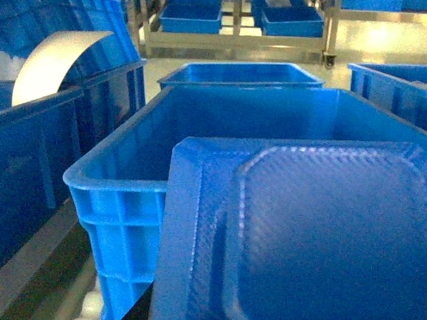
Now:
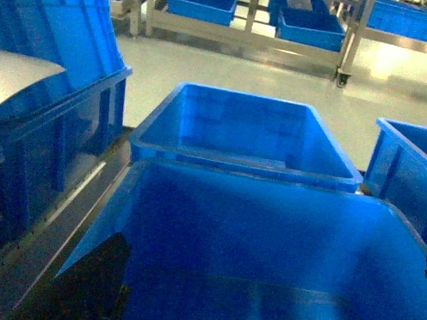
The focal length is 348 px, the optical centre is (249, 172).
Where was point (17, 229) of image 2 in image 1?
hidden
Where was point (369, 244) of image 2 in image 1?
[336, 120]
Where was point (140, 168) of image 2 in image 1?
[170, 88]
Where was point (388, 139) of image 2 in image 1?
[357, 75]
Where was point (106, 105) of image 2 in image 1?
[132, 85]
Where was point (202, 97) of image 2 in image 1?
[204, 72]
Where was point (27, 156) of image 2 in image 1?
[92, 105]
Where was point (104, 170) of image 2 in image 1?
hidden
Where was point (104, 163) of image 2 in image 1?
hidden
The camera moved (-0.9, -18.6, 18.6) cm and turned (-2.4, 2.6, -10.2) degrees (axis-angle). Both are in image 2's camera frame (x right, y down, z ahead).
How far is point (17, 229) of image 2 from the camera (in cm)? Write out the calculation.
Same point in image 1: hidden, so can't triangulate
Depth by eye: about 45.4 cm
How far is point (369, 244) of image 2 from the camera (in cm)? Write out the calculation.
Same point in image 1: (336, 120)
Lens distortion: small
Without the rotation = (336, 120) rotated by (2.4, -2.6, 10.2) degrees = (329, 121)
Shift in y = 121 - 244 = -123 px
Pixels from centre = 121 - 172 = -51 px
Depth = (focal length * move down - pixels from centre * move ahead) / shift = (348 * (-18.6) - (-51) * 18.6) / (-123) = (-6472.8 - (-948.6)) / (-123) = -5524.2 / (-123) = 44.9 cm
